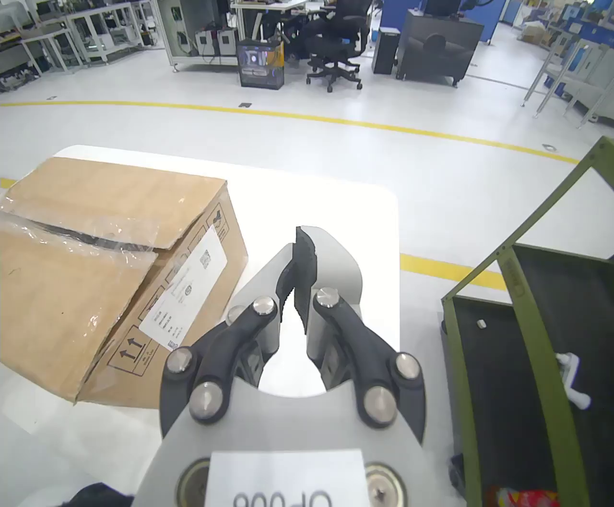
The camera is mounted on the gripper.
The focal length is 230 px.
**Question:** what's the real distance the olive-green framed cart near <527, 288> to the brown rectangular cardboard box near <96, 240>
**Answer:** About 82.4 cm.

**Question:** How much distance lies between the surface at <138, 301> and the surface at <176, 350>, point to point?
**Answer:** About 15.3 cm.

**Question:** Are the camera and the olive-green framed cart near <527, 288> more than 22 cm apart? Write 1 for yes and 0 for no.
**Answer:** 1

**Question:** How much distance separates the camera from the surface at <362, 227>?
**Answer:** About 44.9 cm.

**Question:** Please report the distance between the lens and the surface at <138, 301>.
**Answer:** About 19.2 cm.

